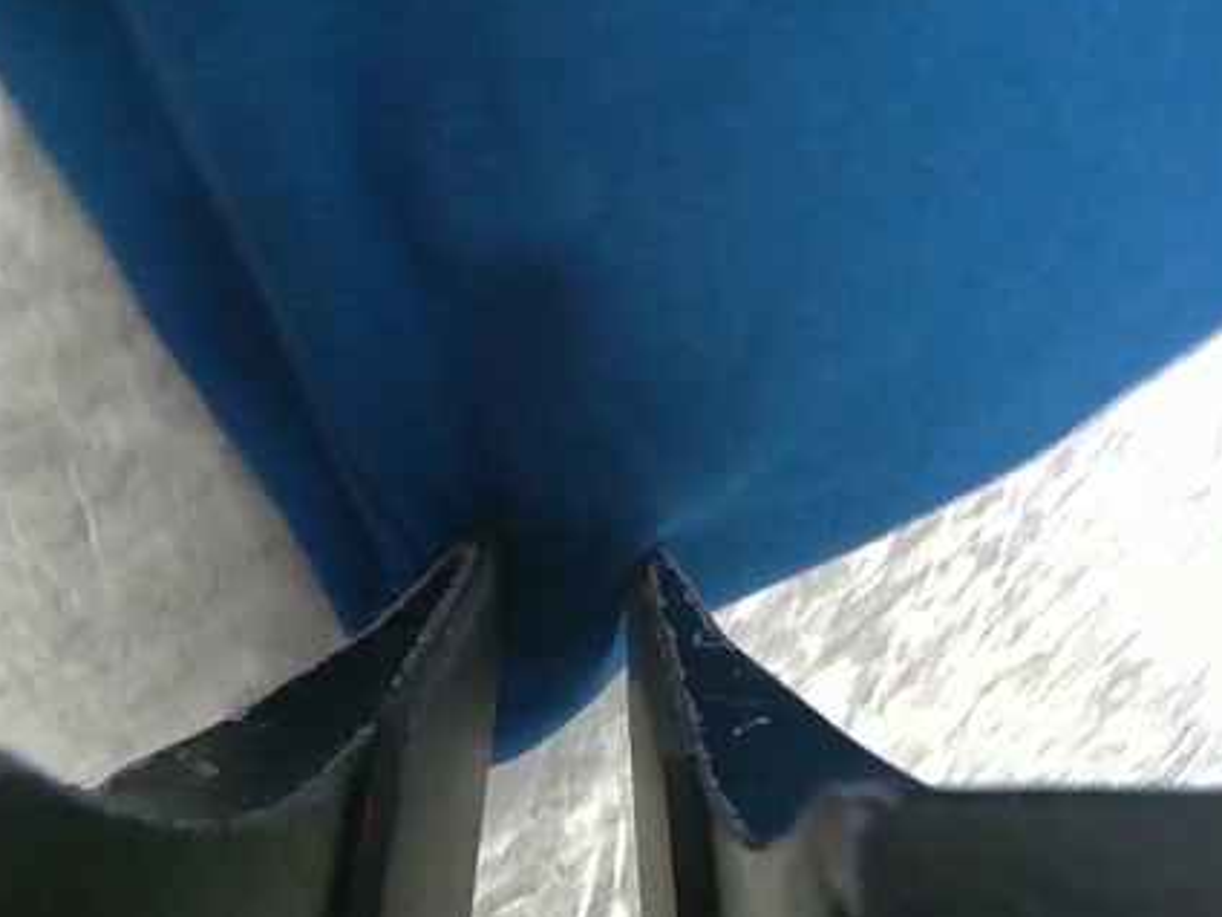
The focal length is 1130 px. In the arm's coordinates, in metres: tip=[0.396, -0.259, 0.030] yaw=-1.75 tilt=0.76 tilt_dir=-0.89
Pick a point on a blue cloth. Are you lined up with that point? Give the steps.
Blue cloth: at (615, 145)
Going straight down, the gripper lands at: (520, 536)
Offset right in the picture ≈ 0.013 m
Offset up in the picture ≈ 0.053 m
Picture right, in the arm's axes = (cos(yaw), sin(yaw)) = (cos(-1.75), sin(-1.75)) = (-0.178, -0.984)
Picture up, in the arm's axes = (-sin(yaw), cos(yaw)) = (0.984, -0.178)
Move = offset right × picture right + offset up × picture up = 0.013 × (-0.178, -0.984) + 0.053 × (0.984, -0.178) = (0.050, -0.022) m
Goal = tip + move = (0.396, -0.259) + (0.050, -0.022) = (0.446, -0.281) m
Distance to move = √(0.050² + (-0.022)²) = 0.055 m
Lined up (within 0.02 m)? 0.055 ≥ 0.02, so no
